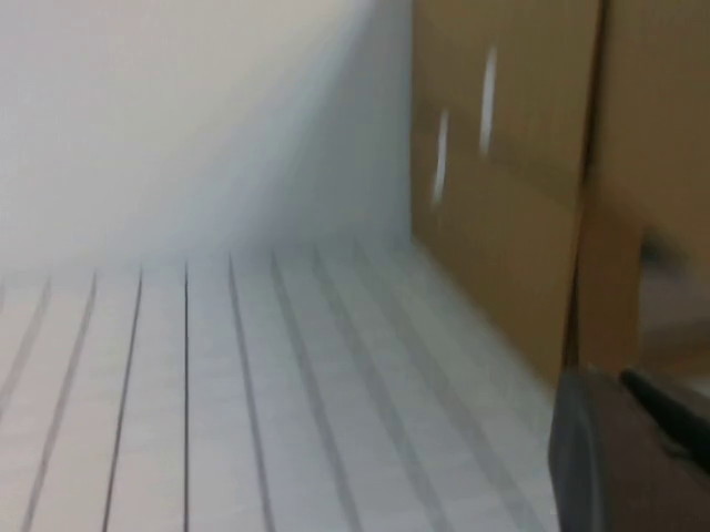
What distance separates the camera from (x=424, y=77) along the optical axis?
0.710 meters

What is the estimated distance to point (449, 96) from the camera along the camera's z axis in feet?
2.093

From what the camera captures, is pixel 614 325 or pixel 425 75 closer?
pixel 614 325

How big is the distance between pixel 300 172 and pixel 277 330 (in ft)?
0.684

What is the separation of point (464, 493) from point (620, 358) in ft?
0.501

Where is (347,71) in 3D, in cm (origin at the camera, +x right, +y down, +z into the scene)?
(-0.3, -21.8, 73.2)

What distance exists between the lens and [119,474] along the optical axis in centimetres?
45.9

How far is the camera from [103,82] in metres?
0.698

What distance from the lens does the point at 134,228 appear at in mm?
755

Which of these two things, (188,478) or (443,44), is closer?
(188,478)

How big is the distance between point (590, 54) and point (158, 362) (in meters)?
0.423

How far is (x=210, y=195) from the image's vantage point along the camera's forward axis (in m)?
0.755

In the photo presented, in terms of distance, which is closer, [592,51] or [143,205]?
[592,51]

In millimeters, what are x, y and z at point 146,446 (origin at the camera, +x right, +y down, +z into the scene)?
(-145, 124, 486)

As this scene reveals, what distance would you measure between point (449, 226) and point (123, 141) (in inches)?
14.02

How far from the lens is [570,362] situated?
47.8cm

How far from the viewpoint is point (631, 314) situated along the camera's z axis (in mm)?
468

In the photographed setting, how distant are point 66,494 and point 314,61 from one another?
19.18 inches

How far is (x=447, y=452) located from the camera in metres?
0.457

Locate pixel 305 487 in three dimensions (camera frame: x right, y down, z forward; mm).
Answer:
(-29, 138, 434)

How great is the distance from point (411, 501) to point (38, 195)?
0.534m
